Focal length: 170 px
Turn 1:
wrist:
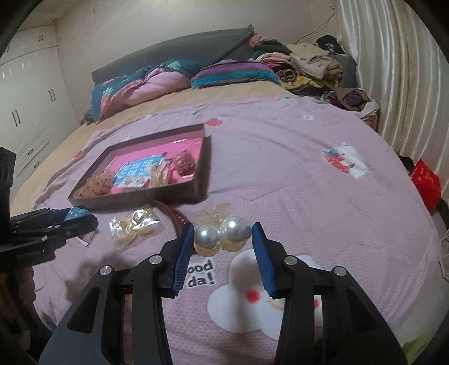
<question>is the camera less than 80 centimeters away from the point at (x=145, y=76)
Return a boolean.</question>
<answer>false</answer>
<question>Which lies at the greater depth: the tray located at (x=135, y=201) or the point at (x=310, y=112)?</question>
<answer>Between the tray located at (x=135, y=201) and the point at (x=310, y=112), the greater distance from the camera belongs to the point at (x=310, y=112).</answer>
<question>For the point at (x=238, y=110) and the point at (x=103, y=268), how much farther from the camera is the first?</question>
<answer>The point at (x=238, y=110) is more remote from the camera than the point at (x=103, y=268) by 48.3 centimeters.</answer>
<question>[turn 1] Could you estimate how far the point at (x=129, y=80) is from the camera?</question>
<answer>The distance from the camera to the point at (x=129, y=80) comes out to 104.9 centimeters.</answer>
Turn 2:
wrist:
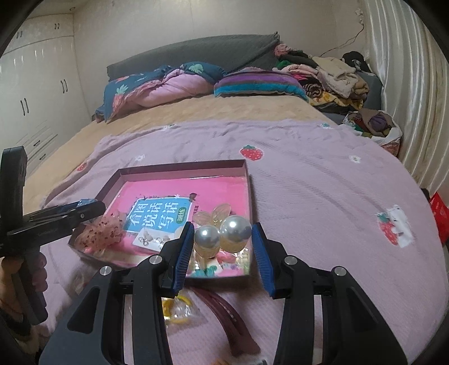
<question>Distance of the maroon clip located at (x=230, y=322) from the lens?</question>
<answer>The photo places the maroon clip located at (x=230, y=322) at a depth of 13.7 centimeters.</answer>
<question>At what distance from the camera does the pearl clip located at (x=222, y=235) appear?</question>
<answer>The pearl clip located at (x=222, y=235) is at a depth of 11.5 centimeters.</answer>
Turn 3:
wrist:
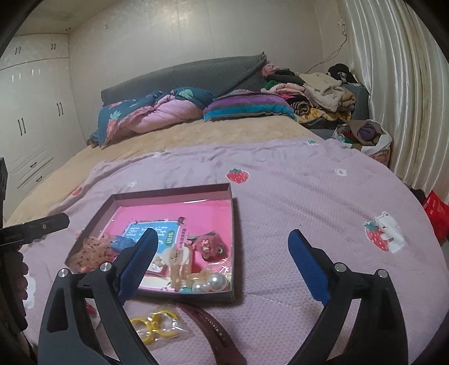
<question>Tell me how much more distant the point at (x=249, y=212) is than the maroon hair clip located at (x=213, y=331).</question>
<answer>Along the optical axis, the point at (x=249, y=212) is offset behind the maroon hair clip located at (x=213, y=331) by 17.2 centimeters.</answer>
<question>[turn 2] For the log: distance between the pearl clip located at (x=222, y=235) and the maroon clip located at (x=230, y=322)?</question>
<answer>The distance of the pearl clip located at (x=222, y=235) from the maroon clip located at (x=230, y=322) is about 11.1 centimeters.</answer>
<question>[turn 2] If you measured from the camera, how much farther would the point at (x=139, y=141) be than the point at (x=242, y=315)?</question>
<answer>Relative to the camera, the point at (x=139, y=141) is deeper than the point at (x=242, y=315) by 39.2 centimeters.</answer>
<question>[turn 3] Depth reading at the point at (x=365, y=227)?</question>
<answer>From the lens, the point at (x=365, y=227) is about 21.7 centimeters away.</answer>
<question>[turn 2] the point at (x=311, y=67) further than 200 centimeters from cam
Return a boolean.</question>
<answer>false</answer>
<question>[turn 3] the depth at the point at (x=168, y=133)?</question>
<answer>The depth of the point at (x=168, y=133) is 103.4 centimeters.</answer>
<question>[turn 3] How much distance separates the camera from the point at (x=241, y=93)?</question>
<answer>The estimated depth of the point at (x=241, y=93) from the camera is 111.3 centimeters.</answer>
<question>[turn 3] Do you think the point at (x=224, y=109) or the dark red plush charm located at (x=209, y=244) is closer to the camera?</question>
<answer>Between the point at (x=224, y=109) and the dark red plush charm located at (x=209, y=244), the lens is nearest to the dark red plush charm located at (x=209, y=244).</answer>
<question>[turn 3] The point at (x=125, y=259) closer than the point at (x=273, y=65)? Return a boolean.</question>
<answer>true</answer>
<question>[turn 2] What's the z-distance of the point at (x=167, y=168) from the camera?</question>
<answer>The camera is separated from the point at (x=167, y=168) by 35.4 centimeters.</answer>
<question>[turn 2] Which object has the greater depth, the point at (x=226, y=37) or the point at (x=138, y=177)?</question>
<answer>Of the point at (x=226, y=37) and the point at (x=138, y=177), the one with the larger depth is the point at (x=226, y=37).</answer>
